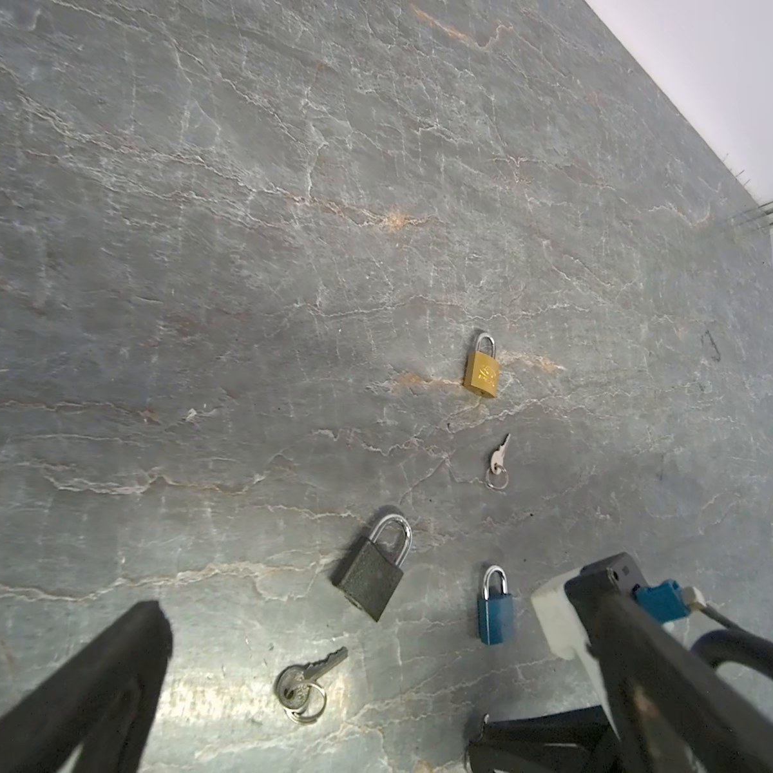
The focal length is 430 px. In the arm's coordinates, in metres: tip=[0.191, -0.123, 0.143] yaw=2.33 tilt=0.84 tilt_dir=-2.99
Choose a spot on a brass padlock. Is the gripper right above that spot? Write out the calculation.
Brass padlock: pixel (482, 372)
Spot straight below the gripper: (214, 547)
Error right in the picture ≈ 0.168 m
Error up in the picture ≈ 0.096 m
Picture right, in the arm's axes = (cos(yaw), sin(yaw)) = (cos(2.33), sin(2.33)) = (-0.688, 0.725)
Picture up, in the arm's axes = (-sin(yaw), cos(yaw)) = (-0.725, -0.688)
Move = error right × picture right + error up × picture up = 0.168 × (-0.688, 0.725) + 0.096 × (-0.725, -0.688) = (-0.185, 0.056) m
Goal = tip + move = (0.191, -0.123) + (-0.185, 0.056) = (0.006, -0.067) m
Distance to move = √((-0.185)² + 0.056²) = 0.193 m
Lined up (within 0.02 m)? 0.193 ≥ 0.02, so no
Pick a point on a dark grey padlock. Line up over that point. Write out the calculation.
Dark grey padlock: pixel (372, 576)
Spot straight below the gripper: (214, 547)
Error right in the picture ≈ 0.079 m
Error up in the picture ≈ -0.018 m
Picture right, in the arm's axes = (cos(yaw), sin(yaw)) = (cos(2.33), sin(2.33)) = (-0.688, 0.725)
Picture up, in the arm's axes = (-sin(yaw), cos(yaw)) = (-0.725, -0.688)
Move = error right × picture right + error up × picture up = 0.079 × (-0.688, 0.725) + (-0.018) × (-0.725, -0.688) = (-0.041, 0.070) m
Goal = tip + move = (0.191, -0.123) + (-0.041, 0.070) = (0.150, -0.053) m
Distance to move = √((-0.041)² + 0.070²) = 0.081 m
Lined up before the move (within 0.02 m)? 0.081 ≥ 0.02, so no
